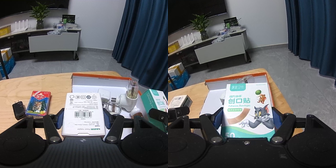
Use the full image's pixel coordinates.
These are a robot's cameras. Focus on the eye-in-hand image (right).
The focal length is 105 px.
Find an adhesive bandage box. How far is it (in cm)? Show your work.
Location: (248, 108)
Endpoints: (223, 108), (271, 110)
Size in the image = √((271 - 223)² + (110 - 108)²) = 48 px
Real size ≈ 6.3 cm
Depth = focal length · real size / size in the image = 105 · 6.3 / 48 = 13.8 cm
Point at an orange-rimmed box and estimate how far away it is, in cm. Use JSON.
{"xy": [235, 77], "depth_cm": 36.8}
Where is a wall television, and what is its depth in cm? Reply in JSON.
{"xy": [187, 8], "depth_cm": 107.4}
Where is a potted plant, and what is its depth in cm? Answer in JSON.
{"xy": [201, 25], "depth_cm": 113.9}
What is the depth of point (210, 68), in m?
1.50
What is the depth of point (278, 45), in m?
1.69
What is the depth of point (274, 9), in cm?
127.9
